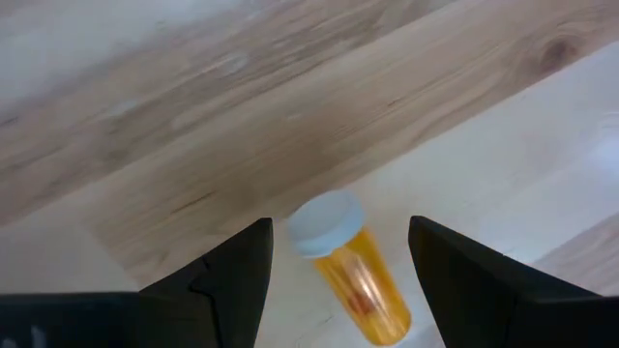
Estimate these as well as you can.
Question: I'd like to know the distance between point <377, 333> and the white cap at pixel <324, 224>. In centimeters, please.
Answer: It's about 5.0 centimeters.

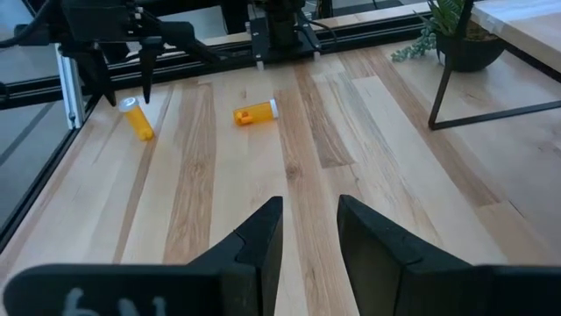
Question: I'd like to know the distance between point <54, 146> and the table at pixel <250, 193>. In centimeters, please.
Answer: It's about 34.9 centimeters.

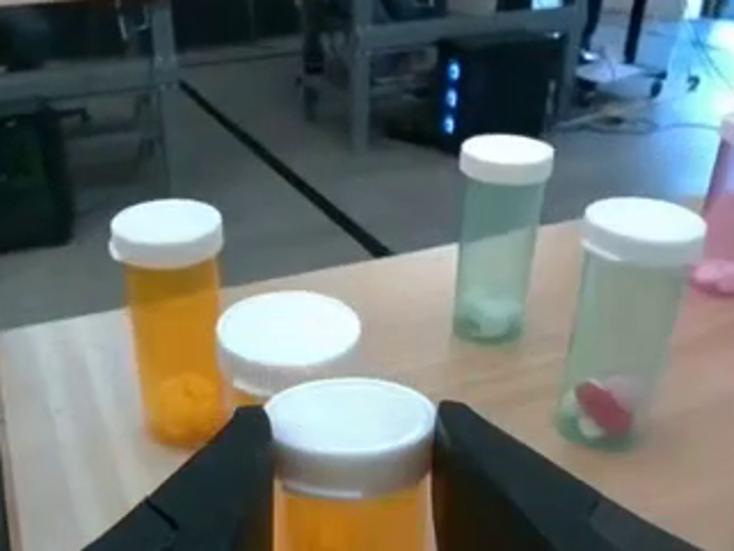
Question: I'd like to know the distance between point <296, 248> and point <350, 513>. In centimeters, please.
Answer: It's about 242.2 centimeters.

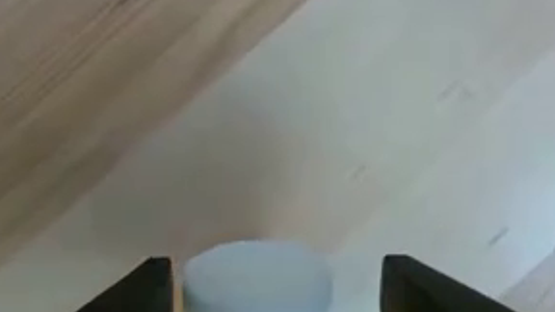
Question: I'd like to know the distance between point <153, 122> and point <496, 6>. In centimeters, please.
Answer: It's about 7.4 centimeters.

